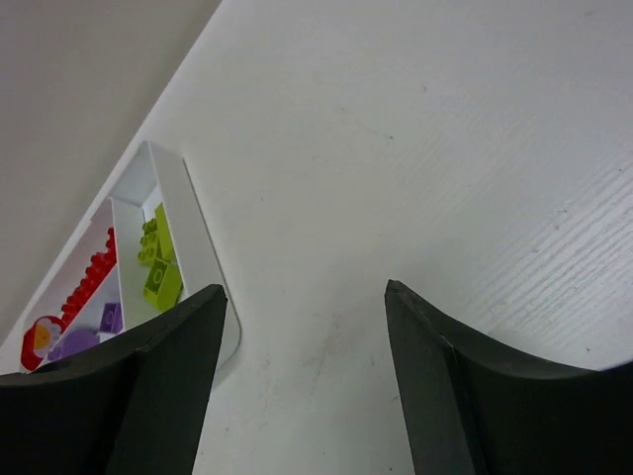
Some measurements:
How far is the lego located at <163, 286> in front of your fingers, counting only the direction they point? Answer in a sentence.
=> Only counting the approach direction, the lego located at <163, 286> is forward of the fingertip plane by 0.113 meters.
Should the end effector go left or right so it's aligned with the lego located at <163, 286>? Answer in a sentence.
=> The lateral correction needed for the lego located at <163, 286> is to the left.
